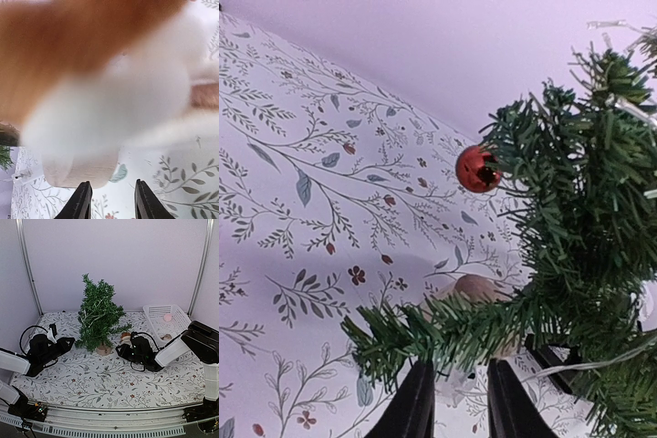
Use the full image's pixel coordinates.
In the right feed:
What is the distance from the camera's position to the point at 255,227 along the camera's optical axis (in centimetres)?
20.8

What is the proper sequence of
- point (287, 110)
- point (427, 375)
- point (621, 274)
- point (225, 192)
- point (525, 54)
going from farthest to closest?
point (525, 54) → point (287, 110) → point (225, 192) → point (621, 274) → point (427, 375)

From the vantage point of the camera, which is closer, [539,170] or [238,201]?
[539,170]

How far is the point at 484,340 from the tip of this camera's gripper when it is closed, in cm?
6.3

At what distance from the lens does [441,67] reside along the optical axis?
477 mm

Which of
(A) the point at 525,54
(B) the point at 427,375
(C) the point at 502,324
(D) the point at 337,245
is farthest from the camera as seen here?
(A) the point at 525,54

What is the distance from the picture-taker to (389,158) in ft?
1.222

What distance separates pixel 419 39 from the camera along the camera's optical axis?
1.401 feet

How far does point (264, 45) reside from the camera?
315 millimetres

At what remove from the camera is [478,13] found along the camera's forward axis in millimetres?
403

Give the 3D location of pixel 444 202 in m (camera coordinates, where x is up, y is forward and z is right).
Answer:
(0.021, 0.401, 0.009)

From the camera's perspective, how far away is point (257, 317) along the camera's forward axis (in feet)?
0.576

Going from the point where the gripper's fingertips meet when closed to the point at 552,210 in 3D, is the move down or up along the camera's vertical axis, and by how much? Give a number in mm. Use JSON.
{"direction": "up", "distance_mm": 55}

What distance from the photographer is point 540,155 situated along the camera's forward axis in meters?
0.140

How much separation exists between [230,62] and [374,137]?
20.2 centimetres

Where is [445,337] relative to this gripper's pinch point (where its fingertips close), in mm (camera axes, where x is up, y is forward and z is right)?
(-10, 57, -4)

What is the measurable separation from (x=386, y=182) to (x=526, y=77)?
35.7 cm

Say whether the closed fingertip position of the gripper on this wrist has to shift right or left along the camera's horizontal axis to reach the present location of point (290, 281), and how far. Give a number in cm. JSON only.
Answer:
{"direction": "left", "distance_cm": 11.5}

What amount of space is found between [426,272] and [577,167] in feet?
0.679

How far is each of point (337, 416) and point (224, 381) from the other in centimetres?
7.8

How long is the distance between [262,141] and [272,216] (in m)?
0.080

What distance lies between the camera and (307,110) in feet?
1.031

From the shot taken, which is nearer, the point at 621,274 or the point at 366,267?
the point at 621,274

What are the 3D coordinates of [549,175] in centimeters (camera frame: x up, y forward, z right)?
(2.0, 13.9, 5.2)

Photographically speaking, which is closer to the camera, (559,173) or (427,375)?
(427,375)

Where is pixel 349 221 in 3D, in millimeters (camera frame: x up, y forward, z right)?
(-2, 277, -81)

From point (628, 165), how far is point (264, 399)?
0.235 m
